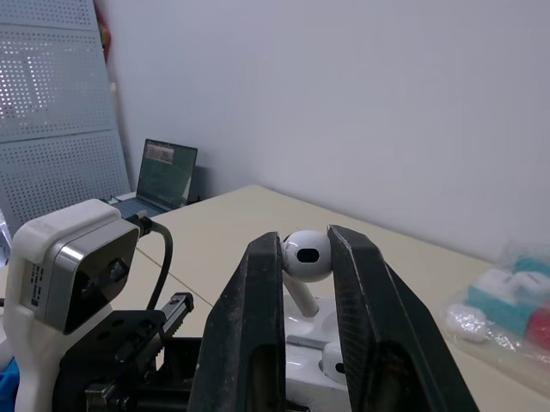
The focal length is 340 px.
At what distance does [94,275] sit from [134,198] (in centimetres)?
114.4

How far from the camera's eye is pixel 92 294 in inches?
5.24

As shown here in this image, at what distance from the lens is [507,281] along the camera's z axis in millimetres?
459

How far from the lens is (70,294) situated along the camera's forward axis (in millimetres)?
120

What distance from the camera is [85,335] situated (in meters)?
0.148

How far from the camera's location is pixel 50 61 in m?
1.136

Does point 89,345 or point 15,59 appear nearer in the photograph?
point 89,345

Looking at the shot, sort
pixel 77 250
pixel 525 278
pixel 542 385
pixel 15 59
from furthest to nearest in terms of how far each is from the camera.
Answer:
pixel 15 59, pixel 525 278, pixel 542 385, pixel 77 250

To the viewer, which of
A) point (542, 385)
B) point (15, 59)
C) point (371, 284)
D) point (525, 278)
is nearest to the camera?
point (371, 284)

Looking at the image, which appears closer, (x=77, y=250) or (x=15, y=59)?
(x=77, y=250)

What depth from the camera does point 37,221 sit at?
125 mm

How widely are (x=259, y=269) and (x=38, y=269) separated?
0.094 m

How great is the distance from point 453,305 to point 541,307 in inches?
3.89

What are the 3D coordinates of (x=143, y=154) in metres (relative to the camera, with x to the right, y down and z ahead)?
(-0.457, -0.183, 1.143)

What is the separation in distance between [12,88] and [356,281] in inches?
56.61

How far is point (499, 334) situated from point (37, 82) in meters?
1.451

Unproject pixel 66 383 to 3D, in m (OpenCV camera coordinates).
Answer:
(-0.085, 0.071, 0.132)

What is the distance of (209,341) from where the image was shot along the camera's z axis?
6.2cm

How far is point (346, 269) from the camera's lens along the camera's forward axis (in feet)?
0.260

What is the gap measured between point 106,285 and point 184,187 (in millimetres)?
905

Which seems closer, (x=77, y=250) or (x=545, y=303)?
(x=77, y=250)

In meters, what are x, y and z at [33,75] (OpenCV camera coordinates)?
(-0.832, -0.456, 1.124)

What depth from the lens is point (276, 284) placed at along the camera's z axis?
70mm
